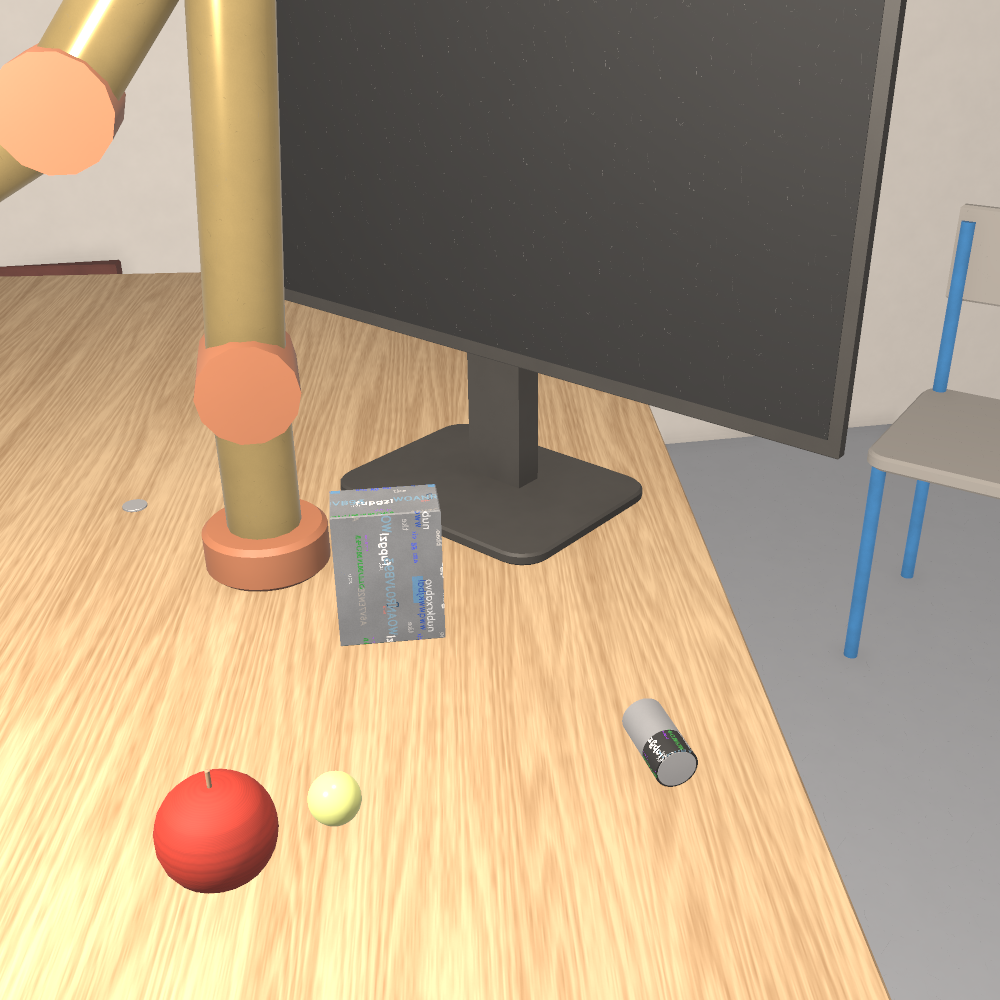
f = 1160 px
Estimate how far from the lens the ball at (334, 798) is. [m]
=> 0.615 meters.
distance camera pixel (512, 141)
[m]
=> 0.832 meters.
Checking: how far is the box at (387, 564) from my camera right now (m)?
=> 0.759 meters.
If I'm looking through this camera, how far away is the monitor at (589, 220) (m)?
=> 0.812 meters.
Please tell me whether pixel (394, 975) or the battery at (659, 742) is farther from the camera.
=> The battery at (659, 742).
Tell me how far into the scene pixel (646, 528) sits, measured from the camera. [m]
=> 0.927 meters.
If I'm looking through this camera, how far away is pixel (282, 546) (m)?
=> 0.836 meters.
